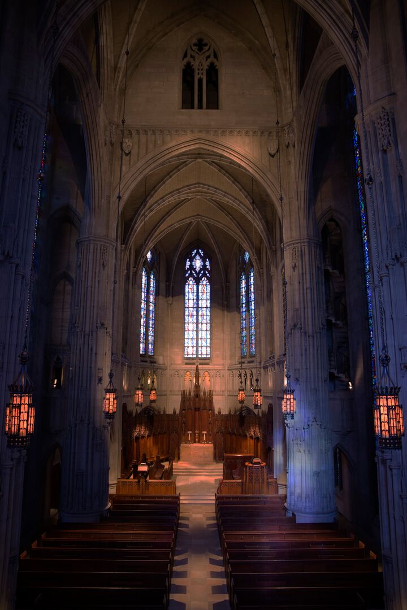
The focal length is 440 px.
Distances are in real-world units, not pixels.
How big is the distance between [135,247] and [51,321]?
38.8 feet

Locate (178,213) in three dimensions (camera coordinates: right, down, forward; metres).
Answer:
(-1.73, -6.45, 30.95)

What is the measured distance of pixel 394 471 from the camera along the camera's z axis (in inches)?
336

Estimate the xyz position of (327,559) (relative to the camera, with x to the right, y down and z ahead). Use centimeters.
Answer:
(293, 602, 1042)

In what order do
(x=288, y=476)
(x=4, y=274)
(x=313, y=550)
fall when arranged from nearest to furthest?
1. (x=4, y=274)
2. (x=313, y=550)
3. (x=288, y=476)

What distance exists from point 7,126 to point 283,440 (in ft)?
65.7

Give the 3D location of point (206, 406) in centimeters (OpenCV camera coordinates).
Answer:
(19, 772, 3353)

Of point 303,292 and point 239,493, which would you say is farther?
point 239,493

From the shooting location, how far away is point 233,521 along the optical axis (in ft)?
48.3

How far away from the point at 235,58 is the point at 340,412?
54.5 feet

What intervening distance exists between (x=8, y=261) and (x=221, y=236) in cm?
2690

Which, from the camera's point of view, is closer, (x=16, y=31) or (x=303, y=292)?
(x=16, y=31)

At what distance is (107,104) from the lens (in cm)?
1867

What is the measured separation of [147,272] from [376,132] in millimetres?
24875

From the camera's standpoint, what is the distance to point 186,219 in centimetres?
3158

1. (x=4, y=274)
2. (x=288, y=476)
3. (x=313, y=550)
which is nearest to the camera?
(x=4, y=274)

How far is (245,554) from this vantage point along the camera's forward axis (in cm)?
1103

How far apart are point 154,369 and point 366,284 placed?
1905 centimetres

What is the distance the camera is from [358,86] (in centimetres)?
1047

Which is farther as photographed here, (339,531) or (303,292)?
(303,292)

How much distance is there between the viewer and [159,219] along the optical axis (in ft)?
98.0

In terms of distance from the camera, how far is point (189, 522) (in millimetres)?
17922

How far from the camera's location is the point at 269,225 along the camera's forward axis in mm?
25688
